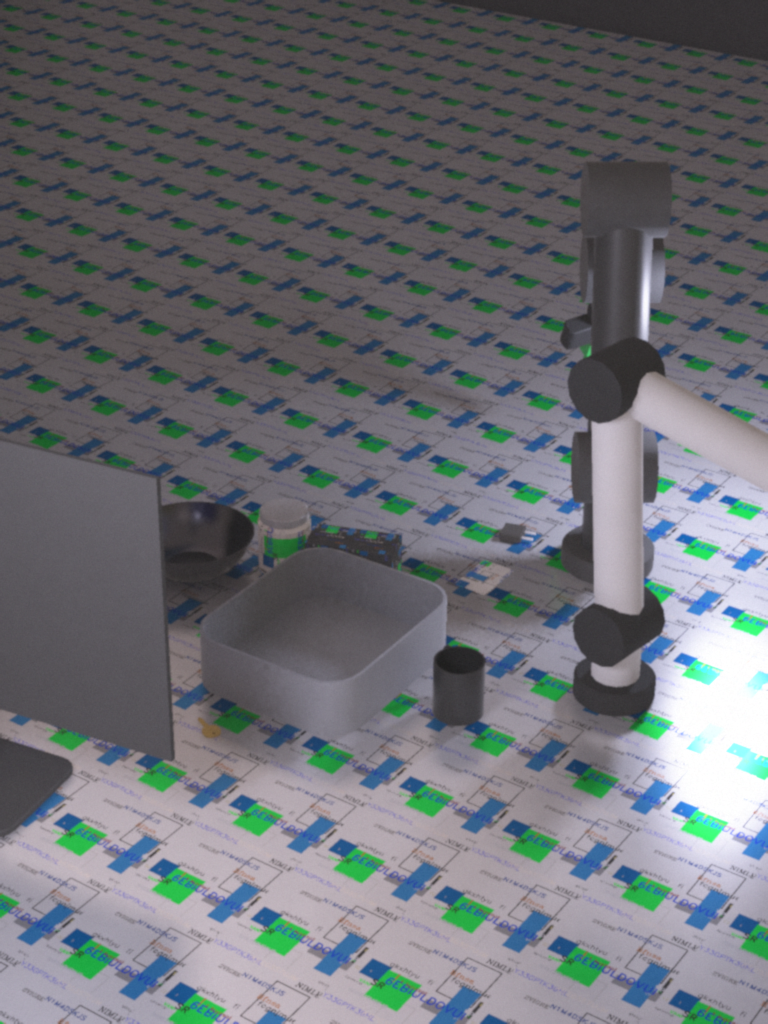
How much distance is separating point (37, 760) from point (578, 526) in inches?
36.98

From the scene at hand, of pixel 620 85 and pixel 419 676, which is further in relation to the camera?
pixel 620 85

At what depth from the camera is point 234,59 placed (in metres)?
5.294

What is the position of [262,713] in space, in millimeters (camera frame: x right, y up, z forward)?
(-163, -270, 2614)

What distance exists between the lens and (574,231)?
418.9 centimetres

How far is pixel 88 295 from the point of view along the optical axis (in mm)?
3858

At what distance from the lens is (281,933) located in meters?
2.235

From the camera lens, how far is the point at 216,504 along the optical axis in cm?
299.4

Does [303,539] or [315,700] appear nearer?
[315,700]

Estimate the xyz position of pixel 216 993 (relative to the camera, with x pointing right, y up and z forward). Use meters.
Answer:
(-0.184, -0.530, 2.149)

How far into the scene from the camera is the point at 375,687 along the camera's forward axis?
8.507 feet

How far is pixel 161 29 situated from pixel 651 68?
54.88 inches

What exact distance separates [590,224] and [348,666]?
2.309 ft

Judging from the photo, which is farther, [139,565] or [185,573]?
[185,573]

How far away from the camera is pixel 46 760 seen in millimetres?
2503

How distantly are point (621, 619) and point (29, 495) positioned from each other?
0.807 m

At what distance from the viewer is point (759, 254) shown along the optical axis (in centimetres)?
408.2
